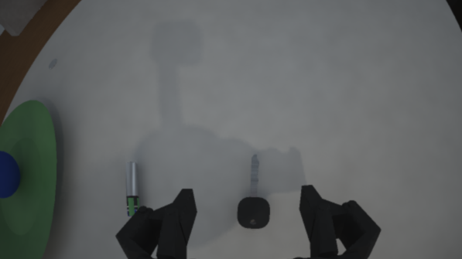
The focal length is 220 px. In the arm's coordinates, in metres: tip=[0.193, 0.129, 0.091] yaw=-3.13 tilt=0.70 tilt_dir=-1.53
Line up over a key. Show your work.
Key: at (254, 203)
Going straight down, the gripper lands at: (249, 202)
Error right in the picture: about 0.003 m
Error up in the picture: about -0.001 m
Picture right, in the arm's axes = (cos(yaw), sin(yaw)) = (cos(-3.13), sin(-3.13)) = (-1.000, -0.012)
Picture up, in the arm's axes = (-sin(yaw), cos(yaw)) = (0.012, -1.000)
Move = error right * picture right + error up * picture up = 0.003 * (-1.000, -0.012) + (-0.001) * (0.012, -1.000) = (-0.003, 0.001) m
Goal = tip + move = (0.193, 0.129) + (-0.003, 0.001) = (0.190, 0.130) m
Length of the move = sqrt((-0.003)^2 + 0.001^2) = 0.003 m
Lined up before moving (within 0.02 m)? 0.003 < 0.02, so yes
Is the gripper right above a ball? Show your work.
Ball: at (9, 174)
Going straight down, the gripper lands at: (249, 202)
Error right in the picture: about -0.265 m
Error up in the picture: about 0.001 m
Picture right, in the arm's axes = (cos(yaw), sin(yaw)) = (cos(-3.13), sin(-3.13)) = (-1.000, -0.012)
Picture up, in the arm's axes = (-sin(yaw), cos(yaw)) = (0.012, -1.000)
Move = error right * picture right + error up * picture up = -0.265 * (-1.000, -0.012) + 0.001 * (0.012, -1.000) = (0.265, 0.002) m
Goal = tip + move = (0.193, 0.129) + (0.265, 0.002) = (0.458, 0.131) m
Length of the move = sqrt(0.265^2 + 0.002^2) = 0.265 m
Lined up (within 0.02 m)? 0.265 >= 0.02, so no
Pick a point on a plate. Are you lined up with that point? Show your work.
Plate: at (34, 186)
Going straight down, the gripper lands at: (249, 202)
Error right in the picture: about -0.244 m
Error up in the picture: about -0.005 m (measured parallel to the ground, though from here the point appears above the landing spot)
Picture right, in the arm's axes = (cos(yaw), sin(yaw)) = (cos(-3.13), sin(-3.13)) = (-1.000, -0.012)
Picture up, in the arm's axes = (-sin(yaw), cos(yaw)) = (0.012, -1.000)
Move = error right * picture right + error up * picture up = -0.244 * (-1.000, -0.012) + (-0.005) * (0.012, -1.000) = (0.244, 0.008) m
Goal = tip + move = (0.193, 0.129) + (0.244, 0.008) = (0.437, 0.137) m
Length of the move = sqrt(0.244^2 + 0.008^2) = 0.244 m
Lined up (within 0.02 m)? 0.244 >= 0.02, so no
